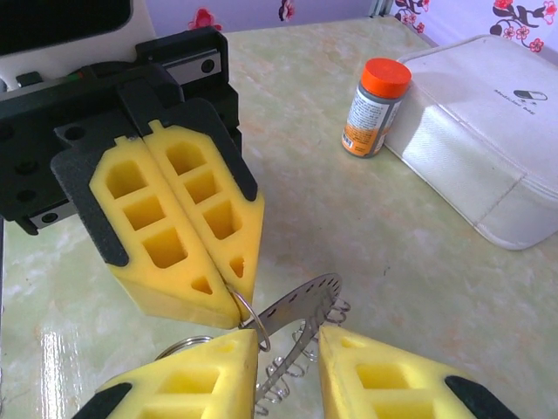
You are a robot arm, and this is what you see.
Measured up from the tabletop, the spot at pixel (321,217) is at 0mm.
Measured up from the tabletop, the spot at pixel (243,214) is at 206mm.
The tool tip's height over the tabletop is 199mm.
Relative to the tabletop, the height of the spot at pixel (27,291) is 0mm.
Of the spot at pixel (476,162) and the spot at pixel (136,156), the spot at pixel (476,162) is lower.
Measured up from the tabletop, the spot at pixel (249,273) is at 199mm.
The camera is 295mm above the tabletop.
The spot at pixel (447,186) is 22mm above the tabletop.
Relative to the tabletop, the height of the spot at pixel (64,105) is 223mm.
